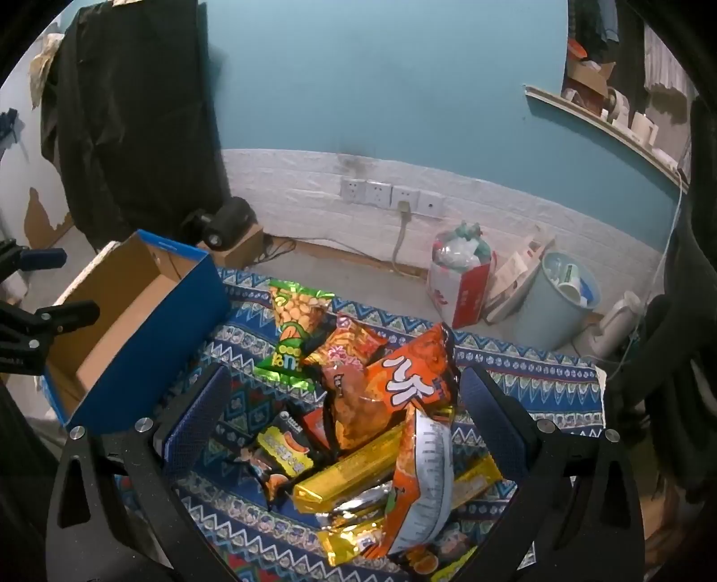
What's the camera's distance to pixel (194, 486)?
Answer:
22.2 centimetres.
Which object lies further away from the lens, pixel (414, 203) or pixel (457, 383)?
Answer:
Pixel (414, 203).
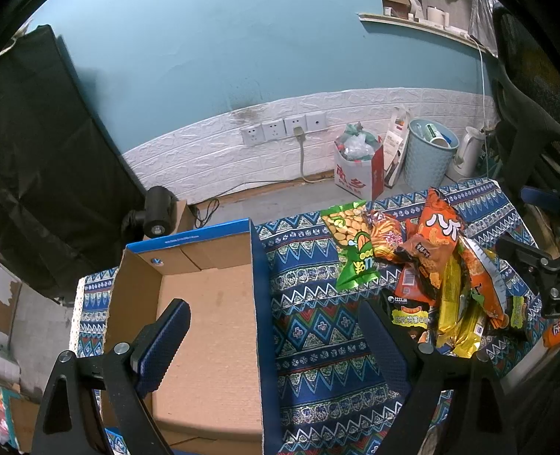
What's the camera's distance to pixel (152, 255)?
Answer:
34.6 centimetres.
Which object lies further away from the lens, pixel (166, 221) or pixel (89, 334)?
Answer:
Pixel (166, 221).
